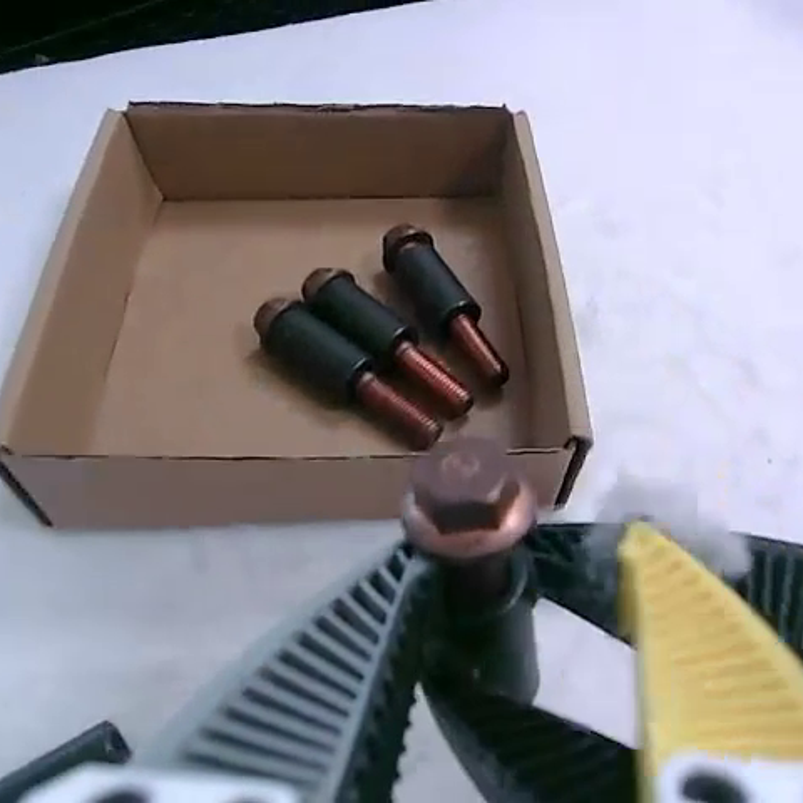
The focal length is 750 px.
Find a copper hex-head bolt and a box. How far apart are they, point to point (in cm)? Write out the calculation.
Copper hex-head bolt: at (447, 308), depth: about 25.9 cm
Box: at (143, 414), depth: about 24.4 cm
Gap across the image: about 10.4 cm
Depth gap = 25.9 - 24.4 = 1.5 cm
Straight-line distance = sqrt(gap across the image^2 + depth gap^2) = sqrt(10.4^2 + 1.5^2) = 10.5 cm
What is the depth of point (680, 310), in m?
0.287
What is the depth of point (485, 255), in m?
0.295
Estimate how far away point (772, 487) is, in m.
0.242
